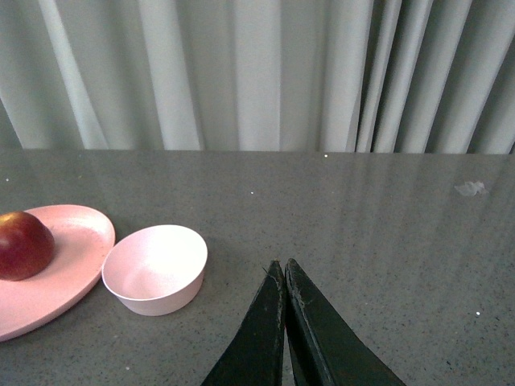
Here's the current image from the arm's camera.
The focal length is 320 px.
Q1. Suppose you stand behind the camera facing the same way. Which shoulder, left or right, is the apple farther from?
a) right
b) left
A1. a

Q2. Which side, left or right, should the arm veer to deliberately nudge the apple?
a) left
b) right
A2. a

